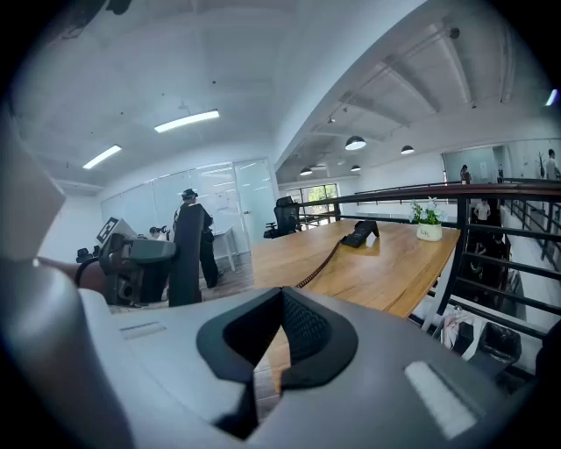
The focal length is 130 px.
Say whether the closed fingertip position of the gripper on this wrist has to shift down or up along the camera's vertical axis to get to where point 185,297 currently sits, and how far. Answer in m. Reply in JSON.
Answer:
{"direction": "down", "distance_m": 0.057}

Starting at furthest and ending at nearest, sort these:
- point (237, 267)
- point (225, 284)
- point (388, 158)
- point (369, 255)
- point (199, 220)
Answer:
point (388, 158) → point (237, 267) → point (225, 284) → point (369, 255) → point (199, 220)

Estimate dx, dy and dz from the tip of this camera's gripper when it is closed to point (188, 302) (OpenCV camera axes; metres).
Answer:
(-0.130, 0.062, 0.045)

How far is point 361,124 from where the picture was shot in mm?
3304

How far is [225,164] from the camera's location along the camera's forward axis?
3.156 m

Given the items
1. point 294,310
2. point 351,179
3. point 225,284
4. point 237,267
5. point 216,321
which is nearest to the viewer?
point 216,321

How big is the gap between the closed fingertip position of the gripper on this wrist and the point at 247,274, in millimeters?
2511

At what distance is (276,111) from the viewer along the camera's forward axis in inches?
101.33

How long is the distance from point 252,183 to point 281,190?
212.4cm

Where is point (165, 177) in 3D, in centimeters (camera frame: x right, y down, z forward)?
(-316.4, -119.7, 276.6)

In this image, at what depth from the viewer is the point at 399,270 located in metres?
0.349

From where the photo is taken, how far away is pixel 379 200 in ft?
3.241

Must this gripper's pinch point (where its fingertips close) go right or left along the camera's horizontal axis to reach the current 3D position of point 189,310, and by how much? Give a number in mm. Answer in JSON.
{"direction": "left", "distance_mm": 47}

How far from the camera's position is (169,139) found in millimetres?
2596

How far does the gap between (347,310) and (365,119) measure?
4997 mm

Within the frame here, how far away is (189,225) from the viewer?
0.648ft

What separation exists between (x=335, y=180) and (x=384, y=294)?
6.019 meters

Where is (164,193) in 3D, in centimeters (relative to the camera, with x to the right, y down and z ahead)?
(-316.7, -77.0, 279.8)

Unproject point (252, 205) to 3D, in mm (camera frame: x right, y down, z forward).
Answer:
(-816, -443, 3459)

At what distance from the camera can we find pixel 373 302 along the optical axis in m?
0.274

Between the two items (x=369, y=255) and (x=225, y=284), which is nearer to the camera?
(x=369, y=255)

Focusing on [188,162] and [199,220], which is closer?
[199,220]

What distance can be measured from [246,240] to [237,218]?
2.044ft

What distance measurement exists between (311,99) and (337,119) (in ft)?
8.540

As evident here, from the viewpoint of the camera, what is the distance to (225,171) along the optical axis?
3185 mm

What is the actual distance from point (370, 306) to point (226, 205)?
3.499 m

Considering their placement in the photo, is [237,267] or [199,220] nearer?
[199,220]
